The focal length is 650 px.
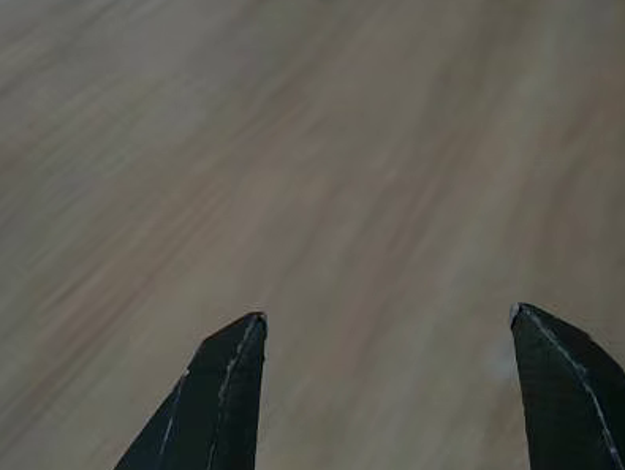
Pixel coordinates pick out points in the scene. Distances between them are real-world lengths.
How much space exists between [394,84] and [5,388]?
27.5cm

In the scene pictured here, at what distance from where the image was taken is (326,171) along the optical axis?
1.119 feet

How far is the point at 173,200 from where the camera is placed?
1.093 feet

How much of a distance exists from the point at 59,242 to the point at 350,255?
0.14 metres

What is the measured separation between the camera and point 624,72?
0.39 m

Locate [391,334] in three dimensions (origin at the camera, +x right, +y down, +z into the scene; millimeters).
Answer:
(32, 40, 255)

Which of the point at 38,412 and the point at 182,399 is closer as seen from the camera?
the point at 182,399

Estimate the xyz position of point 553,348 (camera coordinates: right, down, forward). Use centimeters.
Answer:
(3.5, 1.6, 9.1)

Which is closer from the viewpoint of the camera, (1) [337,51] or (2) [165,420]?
(2) [165,420]

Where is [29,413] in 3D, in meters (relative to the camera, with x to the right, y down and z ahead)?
(-0.106, 0.067, 0.243)

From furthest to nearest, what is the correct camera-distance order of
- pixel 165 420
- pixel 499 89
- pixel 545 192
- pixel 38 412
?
pixel 499 89 > pixel 545 192 > pixel 38 412 > pixel 165 420

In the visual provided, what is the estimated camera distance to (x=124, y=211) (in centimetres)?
33.0

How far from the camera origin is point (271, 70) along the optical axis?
431mm

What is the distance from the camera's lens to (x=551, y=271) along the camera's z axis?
273 mm

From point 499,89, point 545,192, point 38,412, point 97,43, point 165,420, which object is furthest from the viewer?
point 97,43

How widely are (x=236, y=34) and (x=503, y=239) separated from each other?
27.8 centimetres

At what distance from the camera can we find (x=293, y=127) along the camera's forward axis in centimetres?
37.6

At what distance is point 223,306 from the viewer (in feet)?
0.90

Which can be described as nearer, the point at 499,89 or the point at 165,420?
the point at 165,420

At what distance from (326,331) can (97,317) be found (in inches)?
3.89

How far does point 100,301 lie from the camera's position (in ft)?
0.93

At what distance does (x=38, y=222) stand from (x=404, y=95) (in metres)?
0.22

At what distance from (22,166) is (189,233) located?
12.3 centimetres
